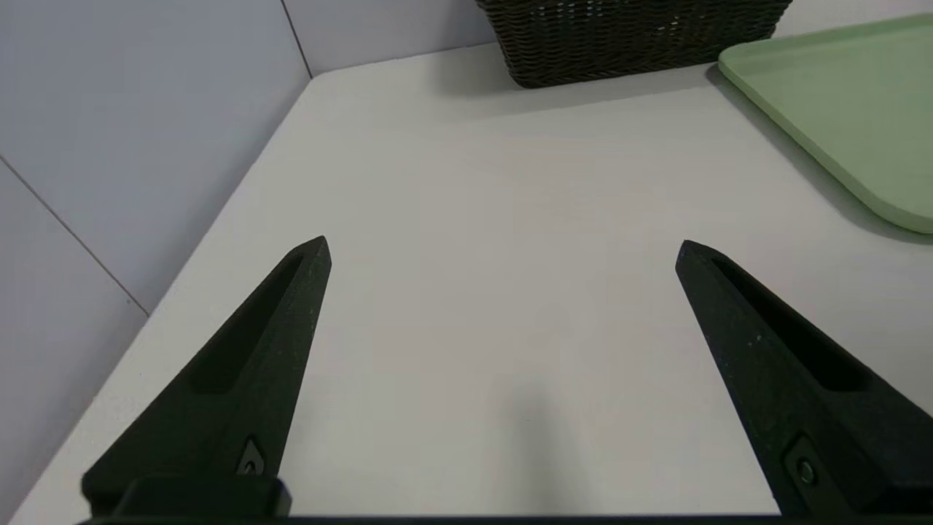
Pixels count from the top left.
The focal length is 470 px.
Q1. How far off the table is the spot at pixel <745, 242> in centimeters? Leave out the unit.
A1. 0.0

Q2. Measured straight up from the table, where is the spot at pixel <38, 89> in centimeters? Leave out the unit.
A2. 12.5

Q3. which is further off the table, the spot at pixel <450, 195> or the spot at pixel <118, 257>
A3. spot at pixel <118, 257>

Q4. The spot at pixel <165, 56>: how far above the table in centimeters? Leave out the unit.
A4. 10.5

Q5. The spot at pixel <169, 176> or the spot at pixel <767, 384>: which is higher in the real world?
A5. spot at pixel <767, 384>

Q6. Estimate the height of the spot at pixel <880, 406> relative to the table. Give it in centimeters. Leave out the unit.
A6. 11.0

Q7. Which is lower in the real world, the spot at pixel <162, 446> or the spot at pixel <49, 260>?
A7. spot at pixel <49, 260>

